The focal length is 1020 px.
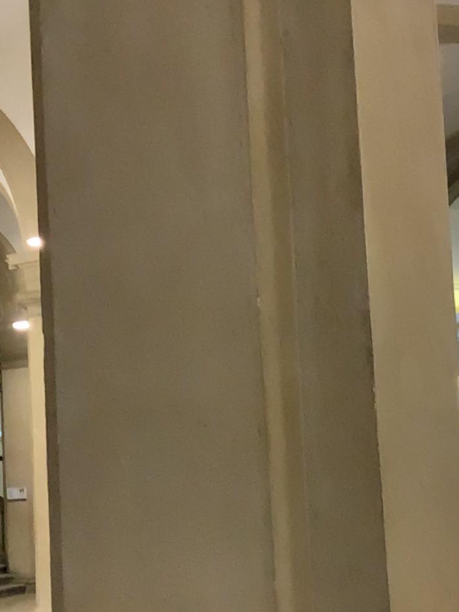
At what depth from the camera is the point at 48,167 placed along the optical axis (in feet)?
7.93

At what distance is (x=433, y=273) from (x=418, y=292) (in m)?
0.10

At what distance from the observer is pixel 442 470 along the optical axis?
2.51 m

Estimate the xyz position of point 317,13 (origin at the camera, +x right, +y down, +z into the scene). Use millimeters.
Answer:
(203, -663, 2371)

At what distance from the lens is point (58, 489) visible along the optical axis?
2334mm

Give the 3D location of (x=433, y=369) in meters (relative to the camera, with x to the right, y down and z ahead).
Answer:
(0.51, 0.16, 2.53)

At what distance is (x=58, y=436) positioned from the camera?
2.35 metres

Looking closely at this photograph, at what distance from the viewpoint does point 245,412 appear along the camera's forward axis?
212cm

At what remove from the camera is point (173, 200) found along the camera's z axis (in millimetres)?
2254

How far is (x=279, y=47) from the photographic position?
2360 millimetres

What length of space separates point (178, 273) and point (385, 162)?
1.77ft

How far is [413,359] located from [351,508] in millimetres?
477

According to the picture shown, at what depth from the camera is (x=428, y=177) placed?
256 cm

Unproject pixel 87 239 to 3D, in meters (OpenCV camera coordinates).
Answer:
(-0.32, -0.15, 2.37)

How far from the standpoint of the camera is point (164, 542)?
2.16 metres
